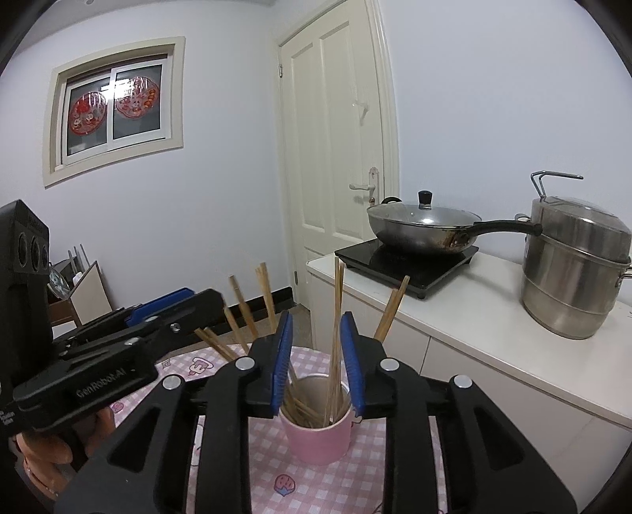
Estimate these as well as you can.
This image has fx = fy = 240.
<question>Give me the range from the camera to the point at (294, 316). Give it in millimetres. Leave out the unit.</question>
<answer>1774</answer>
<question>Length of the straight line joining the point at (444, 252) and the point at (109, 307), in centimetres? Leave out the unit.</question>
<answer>168.3</answer>
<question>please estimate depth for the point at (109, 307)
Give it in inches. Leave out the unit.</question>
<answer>42.4</answer>
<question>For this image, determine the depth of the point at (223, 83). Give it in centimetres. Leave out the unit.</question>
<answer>123.1</answer>
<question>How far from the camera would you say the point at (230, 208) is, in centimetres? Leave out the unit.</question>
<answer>152.8</answer>
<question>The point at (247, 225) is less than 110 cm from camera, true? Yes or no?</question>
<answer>no</answer>
